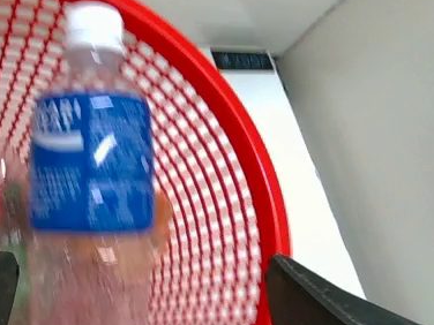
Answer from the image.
fingertips to the blue-labelled bottle at x=91, y=162	8 centimeters
finger-to-bin at x=259, y=200 gap	16 centimeters
